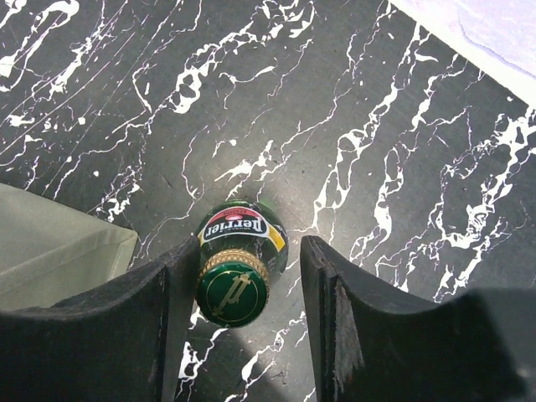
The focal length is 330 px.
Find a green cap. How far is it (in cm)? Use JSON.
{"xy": [233, 285], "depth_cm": 12.1}
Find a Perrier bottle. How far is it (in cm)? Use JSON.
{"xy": [243, 236], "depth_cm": 16.1}
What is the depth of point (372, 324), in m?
0.054
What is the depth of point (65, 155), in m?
0.292
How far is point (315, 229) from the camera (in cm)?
30.9
